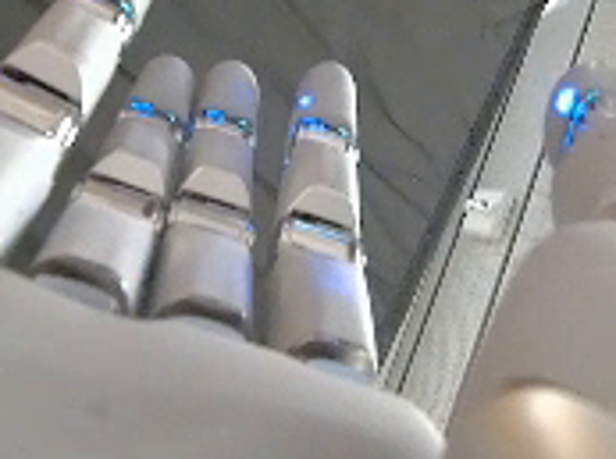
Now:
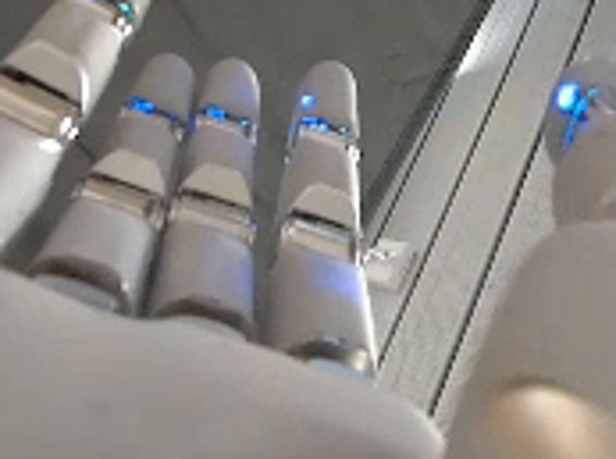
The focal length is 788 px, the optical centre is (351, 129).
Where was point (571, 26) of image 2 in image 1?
out of view
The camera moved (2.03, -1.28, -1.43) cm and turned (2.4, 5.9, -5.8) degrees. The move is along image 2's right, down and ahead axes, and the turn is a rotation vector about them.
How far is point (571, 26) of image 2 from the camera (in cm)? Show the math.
Same point in image 1: out of view, so can't triangulate
Estimated depth ≈ 223.5 cm
